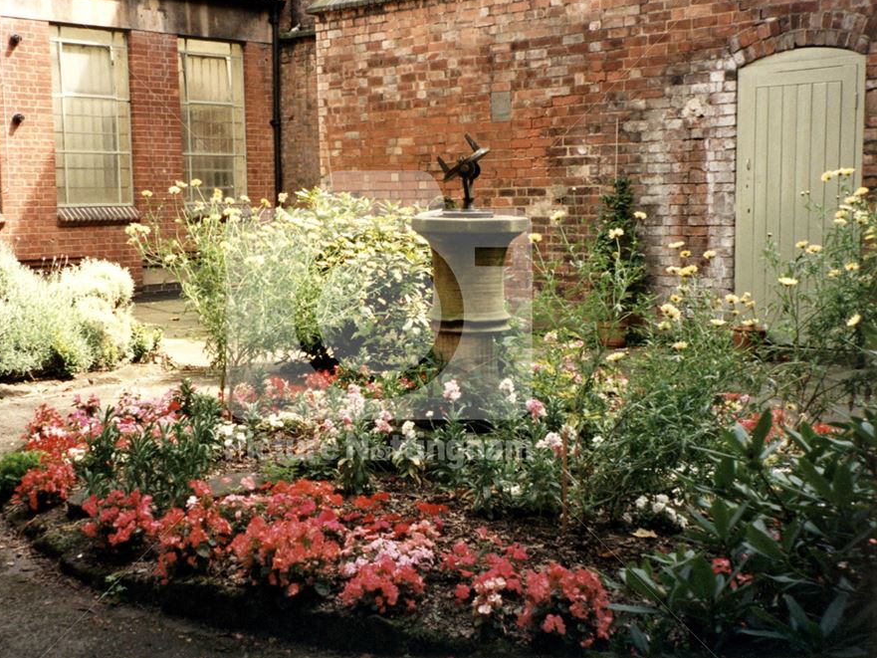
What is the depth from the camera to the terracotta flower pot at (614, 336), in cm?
438.9
